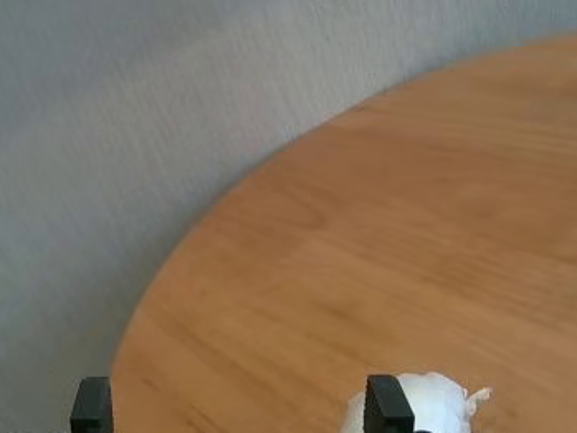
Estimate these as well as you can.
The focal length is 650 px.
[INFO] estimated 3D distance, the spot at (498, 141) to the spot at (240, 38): 20.6 centimetres
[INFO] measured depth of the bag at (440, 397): 27.0 centimetres
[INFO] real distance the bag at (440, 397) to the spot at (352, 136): 30.4 centimetres
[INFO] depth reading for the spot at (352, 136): 54.0 centimetres
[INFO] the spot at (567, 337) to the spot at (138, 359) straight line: 23.5 centimetres
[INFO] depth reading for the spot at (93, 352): 55.5 centimetres
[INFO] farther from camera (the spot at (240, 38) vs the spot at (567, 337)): the spot at (240, 38)
